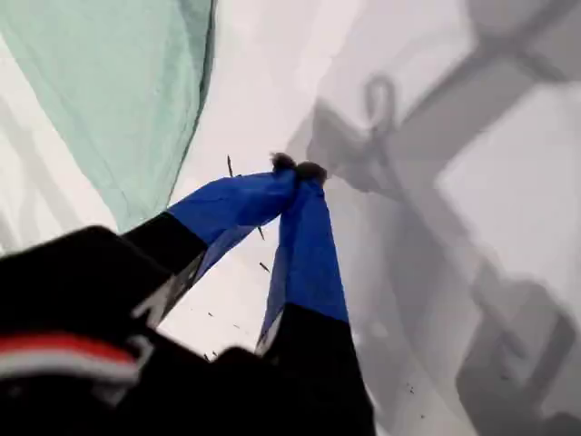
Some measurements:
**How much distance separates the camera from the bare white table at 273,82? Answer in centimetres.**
20.8 cm.

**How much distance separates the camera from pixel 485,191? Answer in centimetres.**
15.4 cm.

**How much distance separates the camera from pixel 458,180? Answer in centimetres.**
16.1 cm.

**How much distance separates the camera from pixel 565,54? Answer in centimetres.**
12.9 cm.

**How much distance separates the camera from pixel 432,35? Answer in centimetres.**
15.7 cm.

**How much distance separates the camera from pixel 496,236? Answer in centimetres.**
15.5 cm.

